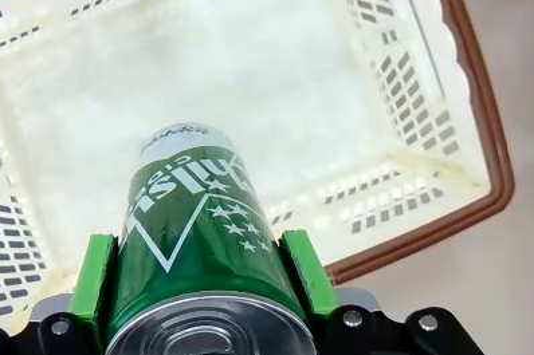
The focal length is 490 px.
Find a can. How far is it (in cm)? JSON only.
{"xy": [211, 346], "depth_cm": 10.3}
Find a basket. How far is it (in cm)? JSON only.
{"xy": [277, 7], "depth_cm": 46.1}
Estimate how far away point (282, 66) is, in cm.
46.5
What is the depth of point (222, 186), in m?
0.147
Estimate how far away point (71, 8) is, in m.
0.393
